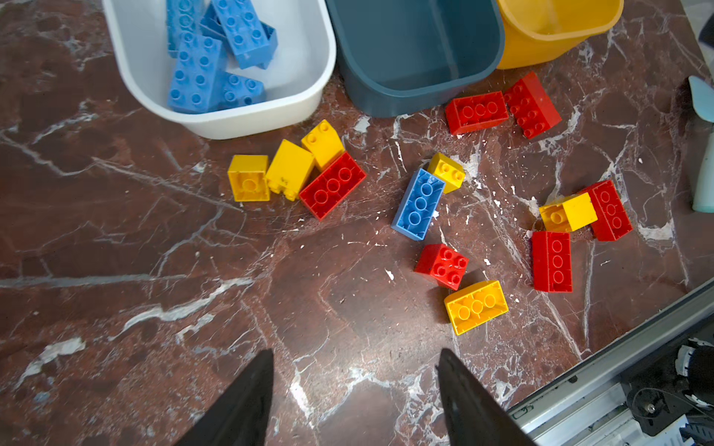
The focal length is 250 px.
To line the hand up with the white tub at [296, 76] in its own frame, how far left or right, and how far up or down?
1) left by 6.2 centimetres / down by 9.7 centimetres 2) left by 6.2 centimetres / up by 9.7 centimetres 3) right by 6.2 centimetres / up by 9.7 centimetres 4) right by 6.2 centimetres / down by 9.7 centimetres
2

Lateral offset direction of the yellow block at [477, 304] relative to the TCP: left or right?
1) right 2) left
1

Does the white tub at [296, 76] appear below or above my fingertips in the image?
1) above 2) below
1

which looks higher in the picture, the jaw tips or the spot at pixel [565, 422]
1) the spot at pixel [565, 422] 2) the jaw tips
2

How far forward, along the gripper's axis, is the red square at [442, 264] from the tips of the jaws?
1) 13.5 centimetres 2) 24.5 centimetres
1

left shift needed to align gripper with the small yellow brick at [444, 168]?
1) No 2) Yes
1

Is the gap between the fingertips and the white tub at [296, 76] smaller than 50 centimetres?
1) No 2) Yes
2

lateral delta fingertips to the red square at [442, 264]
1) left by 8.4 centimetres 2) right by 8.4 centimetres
2

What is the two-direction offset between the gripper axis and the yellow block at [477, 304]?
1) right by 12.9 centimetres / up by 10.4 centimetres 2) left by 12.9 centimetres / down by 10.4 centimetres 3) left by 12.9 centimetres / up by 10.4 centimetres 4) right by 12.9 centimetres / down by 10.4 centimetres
4

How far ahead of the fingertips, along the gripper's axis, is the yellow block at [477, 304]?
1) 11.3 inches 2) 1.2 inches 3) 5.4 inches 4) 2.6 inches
3

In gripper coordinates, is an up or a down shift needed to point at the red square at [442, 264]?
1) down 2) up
1

